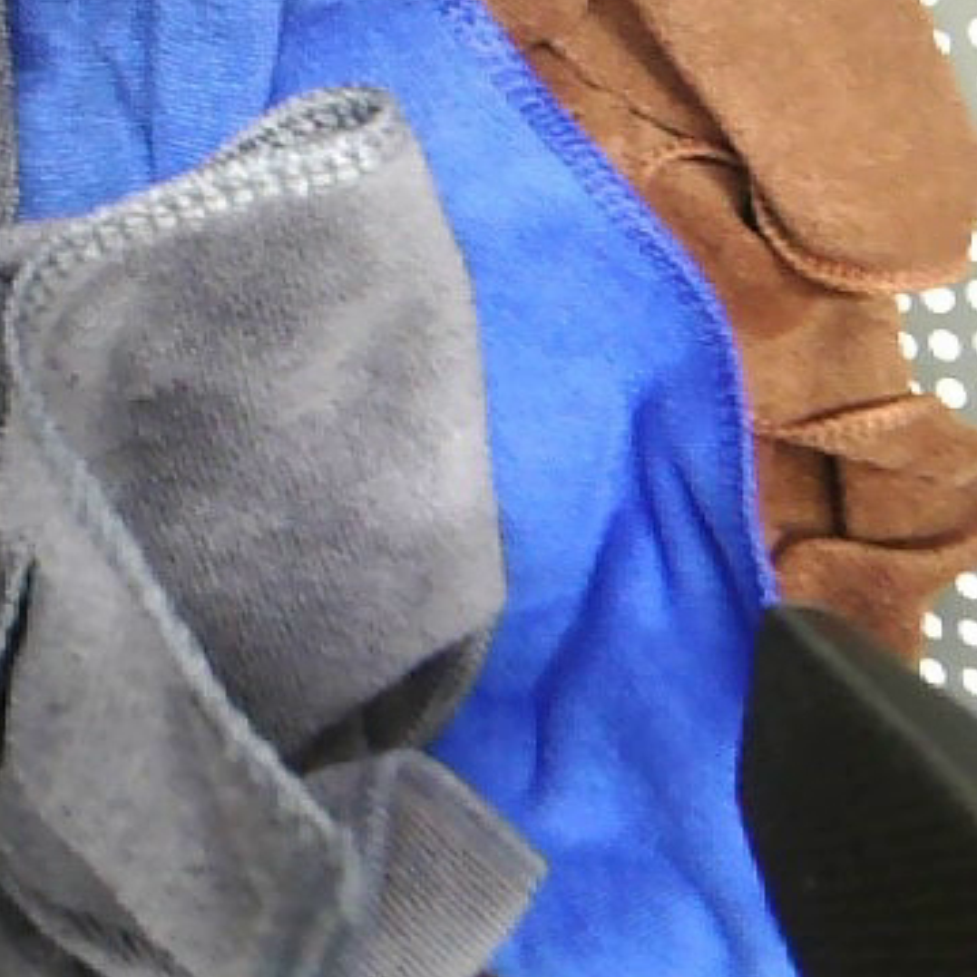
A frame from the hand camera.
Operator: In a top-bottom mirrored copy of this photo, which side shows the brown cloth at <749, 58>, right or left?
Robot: right
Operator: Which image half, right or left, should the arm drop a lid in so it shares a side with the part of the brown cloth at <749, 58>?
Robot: right
